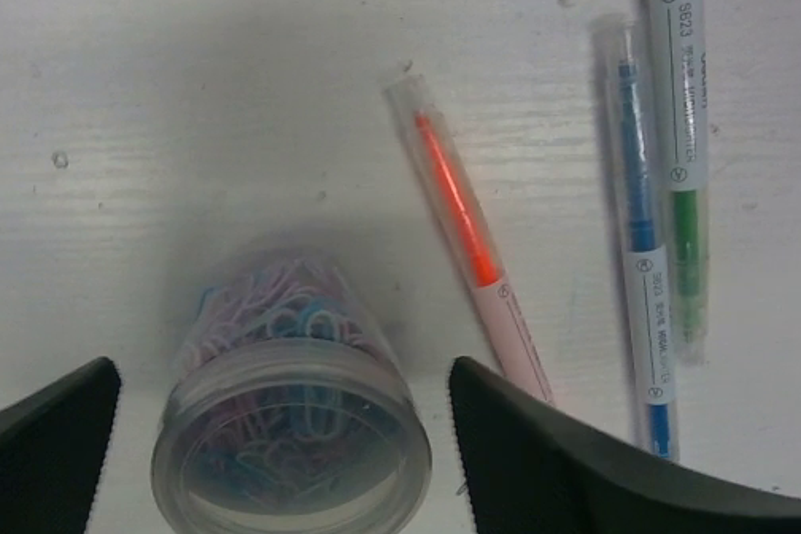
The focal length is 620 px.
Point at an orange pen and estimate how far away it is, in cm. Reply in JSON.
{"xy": [437, 164], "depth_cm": 14.9}
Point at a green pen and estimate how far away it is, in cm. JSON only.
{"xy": [692, 124], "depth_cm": 14.2}
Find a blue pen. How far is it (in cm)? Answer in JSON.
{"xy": [633, 124], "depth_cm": 14.4}
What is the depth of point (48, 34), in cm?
13.9
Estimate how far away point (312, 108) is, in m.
0.145
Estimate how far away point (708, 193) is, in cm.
15.2
